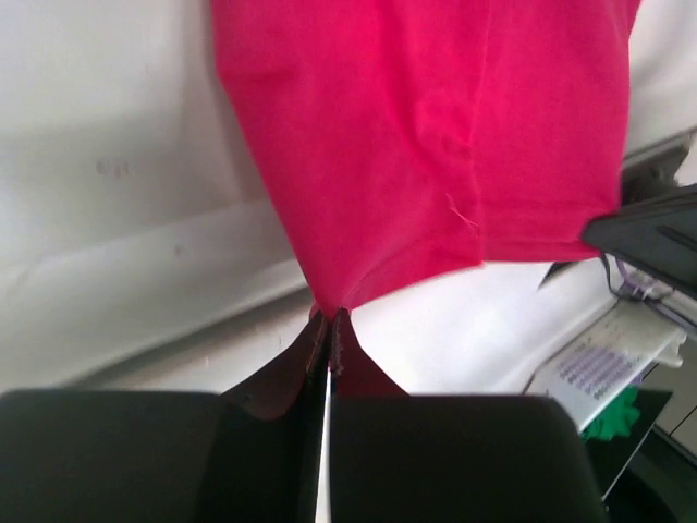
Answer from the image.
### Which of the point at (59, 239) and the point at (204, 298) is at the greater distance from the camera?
the point at (204, 298)

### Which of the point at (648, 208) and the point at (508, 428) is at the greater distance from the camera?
the point at (648, 208)

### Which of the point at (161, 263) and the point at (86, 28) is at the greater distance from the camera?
the point at (161, 263)

